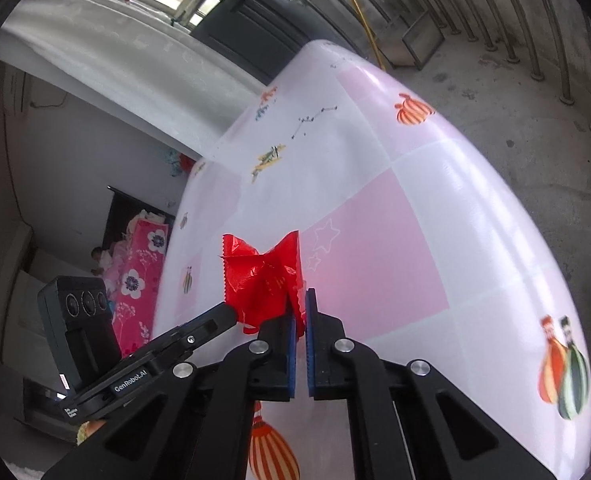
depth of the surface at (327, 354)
7.8 cm.

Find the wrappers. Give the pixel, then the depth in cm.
(265, 279), 14.5 cm

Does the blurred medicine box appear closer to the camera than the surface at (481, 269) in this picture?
Blurred medicine box not visible.

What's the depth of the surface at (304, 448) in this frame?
11.4 cm.

